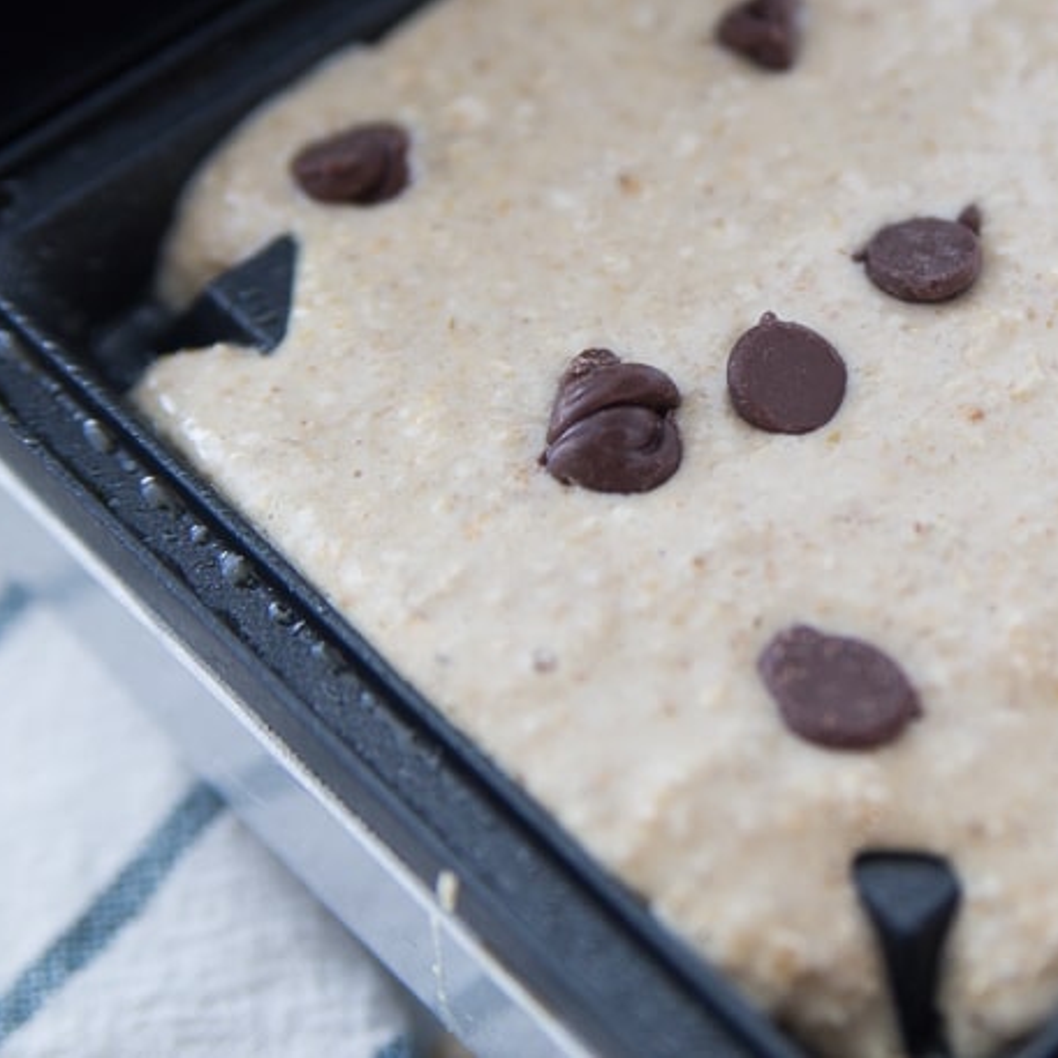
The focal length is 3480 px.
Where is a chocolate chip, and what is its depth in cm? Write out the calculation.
Position in the image: (836, 688)
Edge pixels: (758, 656), (908, 721)
Span in pixels = sqrt((908 - 758)^2 + (721 - 656)^2) = 163 px
True span: about 1.1 cm
Distance = focal length * true span / span in pixels = 3480 * 1.1 / 163 = 23.5 cm
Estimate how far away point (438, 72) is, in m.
0.277
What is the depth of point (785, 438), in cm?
25.2
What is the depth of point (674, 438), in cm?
25.2
